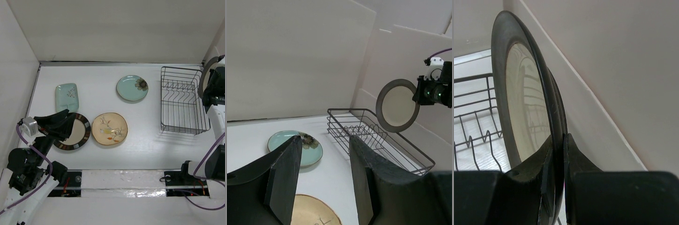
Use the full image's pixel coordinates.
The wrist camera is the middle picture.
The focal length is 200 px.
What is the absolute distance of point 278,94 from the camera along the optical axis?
0.86m

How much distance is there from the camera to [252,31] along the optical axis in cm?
67.4

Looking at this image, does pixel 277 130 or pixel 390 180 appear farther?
pixel 277 130

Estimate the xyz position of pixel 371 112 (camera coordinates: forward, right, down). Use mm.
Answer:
(1096, 178, 2)

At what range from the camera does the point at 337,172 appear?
680 mm

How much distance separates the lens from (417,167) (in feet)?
2.84

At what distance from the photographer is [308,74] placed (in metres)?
0.91

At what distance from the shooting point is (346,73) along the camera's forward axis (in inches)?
41.82

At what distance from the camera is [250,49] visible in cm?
69.9

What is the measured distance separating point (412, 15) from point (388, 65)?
0.41 metres

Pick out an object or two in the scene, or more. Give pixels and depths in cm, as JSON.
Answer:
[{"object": "brown-rimmed plate", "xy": [398, 105], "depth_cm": 80.6}]

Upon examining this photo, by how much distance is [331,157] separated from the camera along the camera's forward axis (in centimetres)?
74.8

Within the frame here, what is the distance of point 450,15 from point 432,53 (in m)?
0.83

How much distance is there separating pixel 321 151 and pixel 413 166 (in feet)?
1.38

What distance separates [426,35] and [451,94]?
435 millimetres

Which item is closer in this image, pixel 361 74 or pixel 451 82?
pixel 451 82

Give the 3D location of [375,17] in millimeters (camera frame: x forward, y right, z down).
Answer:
(1007, 179, -476)

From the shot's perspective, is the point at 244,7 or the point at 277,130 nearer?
the point at 244,7
